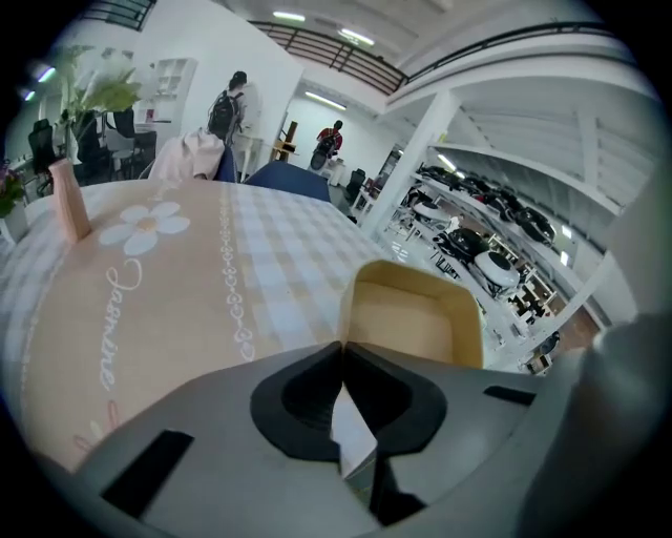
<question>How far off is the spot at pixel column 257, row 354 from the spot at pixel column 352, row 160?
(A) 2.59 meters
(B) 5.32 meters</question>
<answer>B</answer>
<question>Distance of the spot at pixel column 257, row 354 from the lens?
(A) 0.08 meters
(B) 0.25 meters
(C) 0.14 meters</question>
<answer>C</answer>
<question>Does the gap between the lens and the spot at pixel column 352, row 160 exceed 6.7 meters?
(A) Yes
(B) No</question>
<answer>B</answer>
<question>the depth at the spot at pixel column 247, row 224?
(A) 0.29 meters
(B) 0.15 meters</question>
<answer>A</answer>
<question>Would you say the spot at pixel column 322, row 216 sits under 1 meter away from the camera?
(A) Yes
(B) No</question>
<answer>A</answer>
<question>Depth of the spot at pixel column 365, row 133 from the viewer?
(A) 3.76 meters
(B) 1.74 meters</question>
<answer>A</answer>
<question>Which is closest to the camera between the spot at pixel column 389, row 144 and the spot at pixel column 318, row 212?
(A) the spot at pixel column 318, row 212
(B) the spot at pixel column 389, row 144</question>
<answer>A</answer>
